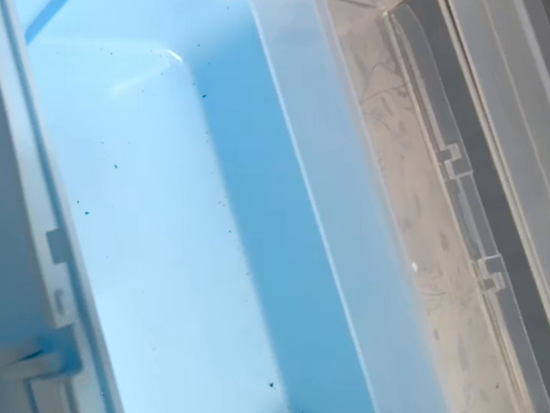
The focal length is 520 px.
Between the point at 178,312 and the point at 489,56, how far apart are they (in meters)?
0.150

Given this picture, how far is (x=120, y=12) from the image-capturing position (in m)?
0.198

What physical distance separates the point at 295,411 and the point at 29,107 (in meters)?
0.200

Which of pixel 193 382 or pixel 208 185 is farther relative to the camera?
pixel 208 185

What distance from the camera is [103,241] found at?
19.3 cm

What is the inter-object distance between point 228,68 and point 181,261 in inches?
3.42

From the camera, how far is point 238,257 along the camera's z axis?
0.832 ft

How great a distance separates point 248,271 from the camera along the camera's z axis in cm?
25.6

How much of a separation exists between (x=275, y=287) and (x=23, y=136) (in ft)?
0.550

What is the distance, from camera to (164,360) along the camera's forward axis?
0.204 metres

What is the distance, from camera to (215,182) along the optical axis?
25.3cm

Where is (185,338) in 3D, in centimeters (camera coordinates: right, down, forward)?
(-3.8, 5.1, 21.6)

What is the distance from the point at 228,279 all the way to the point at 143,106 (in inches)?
3.30

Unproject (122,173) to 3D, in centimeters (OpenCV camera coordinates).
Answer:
(-6.3, -1.3, 20.8)

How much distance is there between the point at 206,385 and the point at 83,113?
11.7cm

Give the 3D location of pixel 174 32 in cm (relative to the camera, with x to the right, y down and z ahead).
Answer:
(-4.6, -7.4, 23.3)

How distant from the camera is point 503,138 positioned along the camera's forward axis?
227 mm

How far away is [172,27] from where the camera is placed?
9.02 inches

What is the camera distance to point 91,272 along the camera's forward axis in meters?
0.185

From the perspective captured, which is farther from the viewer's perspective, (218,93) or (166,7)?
(218,93)
